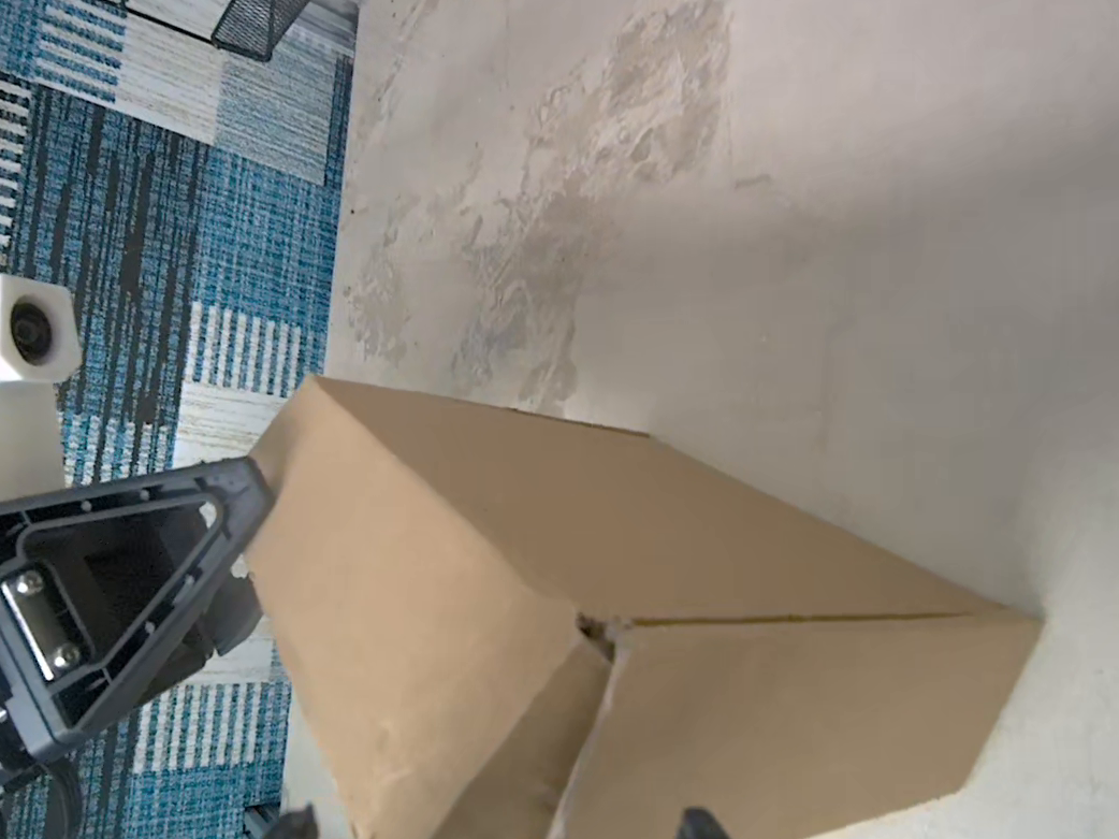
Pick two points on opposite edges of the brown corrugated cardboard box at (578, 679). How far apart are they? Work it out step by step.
Real size ≈ 18.3 cm
Edges: (273, 625), (978, 751)
Size in the image = sqrt((978 - 273)^2 + (751 - 625)^2) = 716 px
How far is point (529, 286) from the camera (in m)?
0.399
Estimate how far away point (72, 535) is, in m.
0.213
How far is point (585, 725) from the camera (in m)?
0.111
